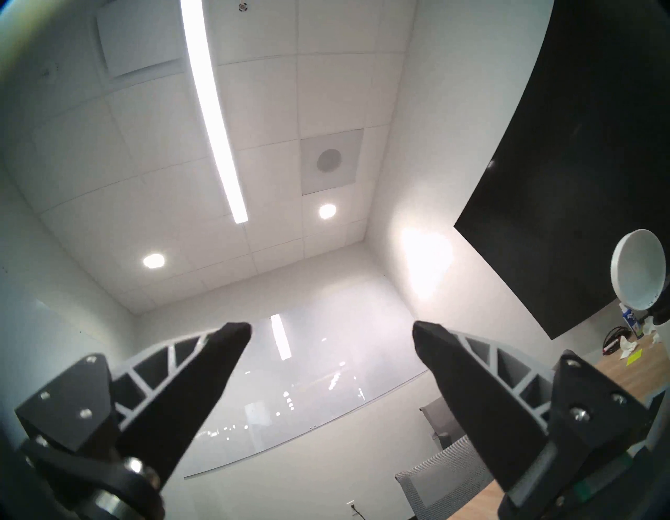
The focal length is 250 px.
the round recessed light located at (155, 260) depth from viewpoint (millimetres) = 2290
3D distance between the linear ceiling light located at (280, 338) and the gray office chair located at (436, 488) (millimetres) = 2173
